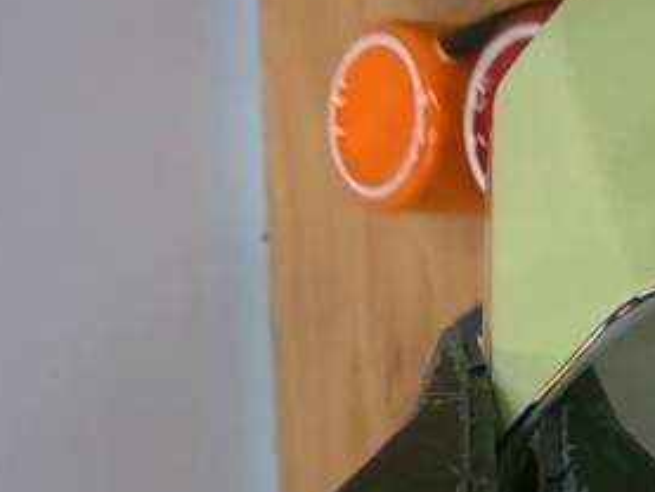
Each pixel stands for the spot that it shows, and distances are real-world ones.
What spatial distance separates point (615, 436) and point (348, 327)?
0.516 m

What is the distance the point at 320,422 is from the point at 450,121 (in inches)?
11.44

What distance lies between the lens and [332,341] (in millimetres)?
634

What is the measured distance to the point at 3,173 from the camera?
0.644m

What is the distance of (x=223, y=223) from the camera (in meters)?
0.710

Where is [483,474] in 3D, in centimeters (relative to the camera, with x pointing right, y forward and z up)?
(1.5, 9.5, -2.1)

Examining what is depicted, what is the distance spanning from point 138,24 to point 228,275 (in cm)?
17.1

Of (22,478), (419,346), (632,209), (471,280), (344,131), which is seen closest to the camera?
(632,209)

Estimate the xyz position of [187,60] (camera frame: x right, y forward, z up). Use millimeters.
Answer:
(-87, 699, 121)

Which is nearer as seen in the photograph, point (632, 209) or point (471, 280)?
point (632, 209)

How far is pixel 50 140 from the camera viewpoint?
657 mm

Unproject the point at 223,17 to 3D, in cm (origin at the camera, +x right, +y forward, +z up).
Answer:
(-6.6, 71.1, 15.3)

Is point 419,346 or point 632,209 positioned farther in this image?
point 419,346

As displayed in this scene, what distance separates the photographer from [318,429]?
2.124 feet

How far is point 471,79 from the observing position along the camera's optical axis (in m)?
0.412

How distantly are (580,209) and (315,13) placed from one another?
1.766ft

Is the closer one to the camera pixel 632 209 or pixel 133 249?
pixel 632 209

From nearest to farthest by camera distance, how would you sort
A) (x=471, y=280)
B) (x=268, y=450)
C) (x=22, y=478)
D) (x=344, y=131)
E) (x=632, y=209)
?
(x=632, y=209) < (x=344, y=131) < (x=471, y=280) < (x=22, y=478) < (x=268, y=450)

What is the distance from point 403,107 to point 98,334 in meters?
0.319

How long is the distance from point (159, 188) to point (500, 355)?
1.914 feet

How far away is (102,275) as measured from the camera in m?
0.671

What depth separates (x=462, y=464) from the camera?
0.095 meters

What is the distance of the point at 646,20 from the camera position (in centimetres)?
14.4
